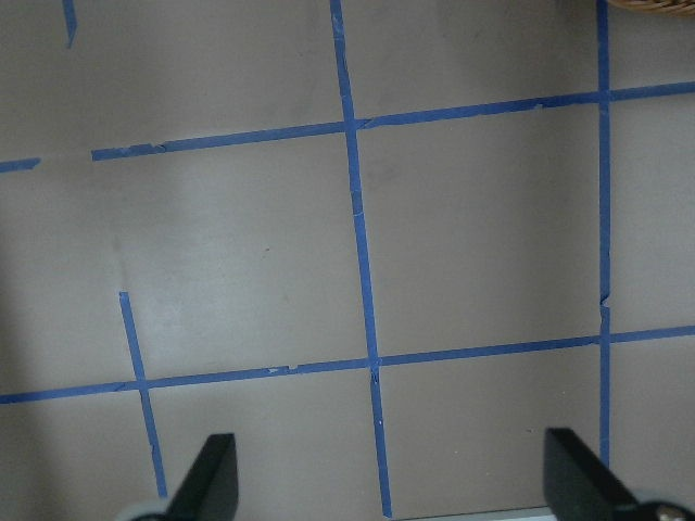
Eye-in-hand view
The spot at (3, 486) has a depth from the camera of 56 centimeters.
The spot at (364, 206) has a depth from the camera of 49 centimeters.
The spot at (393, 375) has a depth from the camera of 53 centimeters.
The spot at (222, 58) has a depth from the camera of 46 centimeters.
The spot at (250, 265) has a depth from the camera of 50 centimeters.
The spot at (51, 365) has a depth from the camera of 53 centimeters.
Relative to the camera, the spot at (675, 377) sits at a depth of 52 centimeters.
